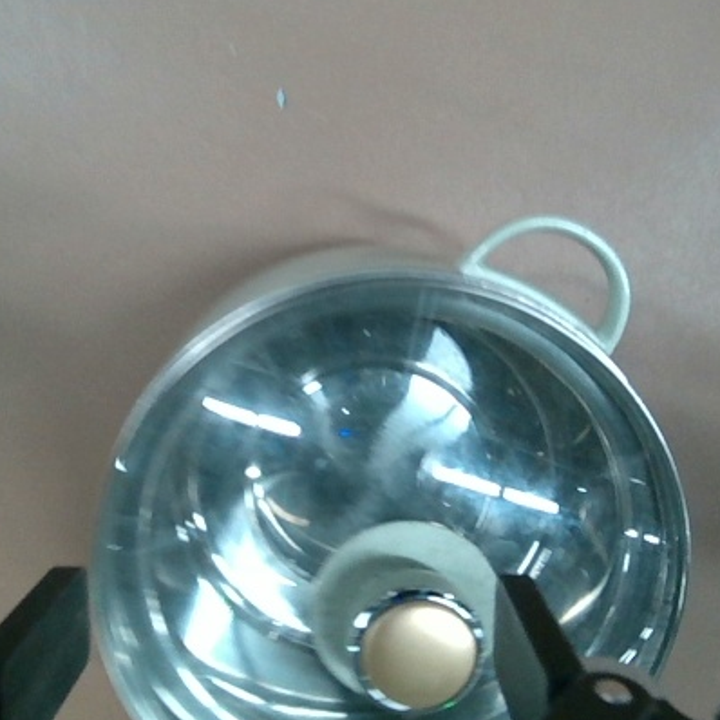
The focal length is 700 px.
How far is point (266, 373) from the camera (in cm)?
36.2
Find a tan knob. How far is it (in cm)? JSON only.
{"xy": [416, 650], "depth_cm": 22.8}
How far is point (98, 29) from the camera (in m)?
0.371
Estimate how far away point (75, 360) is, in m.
0.400
